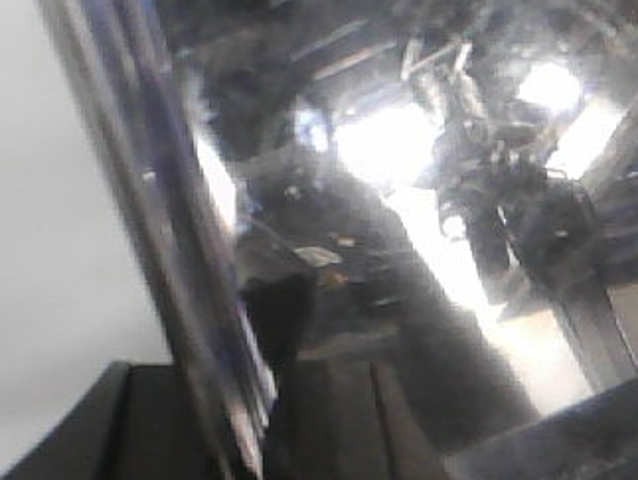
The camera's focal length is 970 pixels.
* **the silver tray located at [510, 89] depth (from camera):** 17.4 centimeters
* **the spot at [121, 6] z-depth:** 14.0 centimeters
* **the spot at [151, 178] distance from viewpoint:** 15.5 centimeters
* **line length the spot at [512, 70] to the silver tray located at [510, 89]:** 0.4 centimeters
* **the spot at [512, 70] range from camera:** 17.3 centimeters
